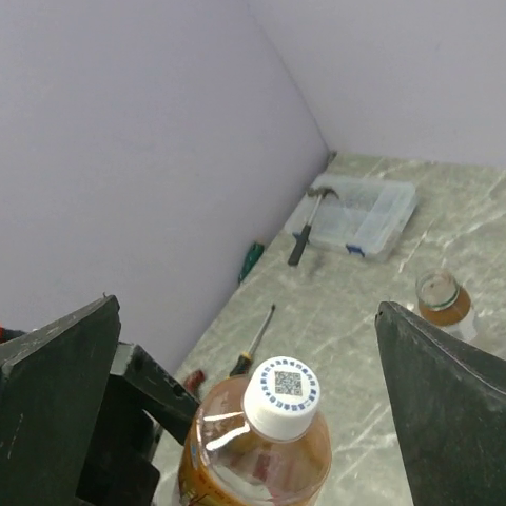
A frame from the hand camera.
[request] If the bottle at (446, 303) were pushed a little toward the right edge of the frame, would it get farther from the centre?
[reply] yes
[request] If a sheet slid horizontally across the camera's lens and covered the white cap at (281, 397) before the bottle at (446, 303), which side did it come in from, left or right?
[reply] left
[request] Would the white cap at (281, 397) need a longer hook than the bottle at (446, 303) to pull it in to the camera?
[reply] no
